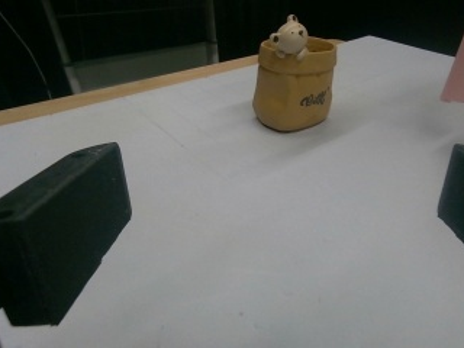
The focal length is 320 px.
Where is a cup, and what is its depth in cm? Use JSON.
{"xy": [295, 87], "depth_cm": 29.6}
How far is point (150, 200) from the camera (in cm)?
23.3
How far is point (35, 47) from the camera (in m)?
1.34
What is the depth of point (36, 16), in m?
1.29
